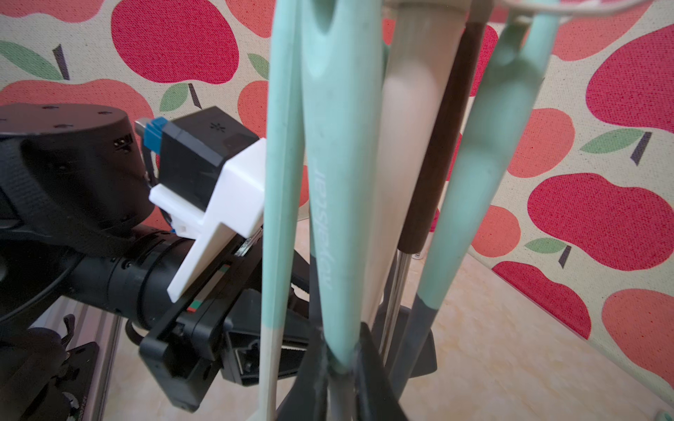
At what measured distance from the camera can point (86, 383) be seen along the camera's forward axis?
12.68 inches

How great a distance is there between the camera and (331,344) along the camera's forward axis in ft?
0.239

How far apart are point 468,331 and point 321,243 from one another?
0.481m

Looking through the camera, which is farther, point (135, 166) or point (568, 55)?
point (568, 55)

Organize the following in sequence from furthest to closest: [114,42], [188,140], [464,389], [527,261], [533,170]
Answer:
[527,261] → [533,170] → [114,42] → [464,389] → [188,140]

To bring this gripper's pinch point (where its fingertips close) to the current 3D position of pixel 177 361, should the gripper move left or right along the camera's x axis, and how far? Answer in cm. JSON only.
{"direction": "left", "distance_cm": 8.2}

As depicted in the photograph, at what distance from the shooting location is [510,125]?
2.73 inches

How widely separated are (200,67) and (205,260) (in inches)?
18.20

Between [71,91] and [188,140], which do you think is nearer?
[188,140]

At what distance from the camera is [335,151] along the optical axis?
1.98 inches

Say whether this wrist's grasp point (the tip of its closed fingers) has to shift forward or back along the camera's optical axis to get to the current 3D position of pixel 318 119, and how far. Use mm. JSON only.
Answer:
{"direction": "back", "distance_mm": 45}

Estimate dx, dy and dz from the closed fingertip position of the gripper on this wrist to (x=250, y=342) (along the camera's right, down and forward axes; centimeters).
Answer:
(-4.9, 2.0, 3.2)

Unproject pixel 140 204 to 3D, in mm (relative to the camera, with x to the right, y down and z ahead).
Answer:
(-119, 1, 141)

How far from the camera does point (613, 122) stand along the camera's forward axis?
1.225 feet

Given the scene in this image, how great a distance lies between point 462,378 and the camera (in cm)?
36.2

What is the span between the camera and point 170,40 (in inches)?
16.21

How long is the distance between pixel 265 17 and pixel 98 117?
45.3cm

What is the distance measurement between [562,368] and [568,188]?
0.935 feet

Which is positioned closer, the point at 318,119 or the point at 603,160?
the point at 318,119

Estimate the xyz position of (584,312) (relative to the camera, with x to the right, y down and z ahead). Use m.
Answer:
(0.463, 0.193, 0.444)

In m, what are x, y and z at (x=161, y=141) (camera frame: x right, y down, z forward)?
(-0.074, -0.024, 0.099)

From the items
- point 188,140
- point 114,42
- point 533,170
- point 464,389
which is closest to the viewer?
point 188,140

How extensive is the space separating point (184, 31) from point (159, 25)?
0.035 meters

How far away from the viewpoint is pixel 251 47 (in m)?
0.476

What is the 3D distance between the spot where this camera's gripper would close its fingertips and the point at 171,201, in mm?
93

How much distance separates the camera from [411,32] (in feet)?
0.198

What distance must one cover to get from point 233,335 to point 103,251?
3.46 inches
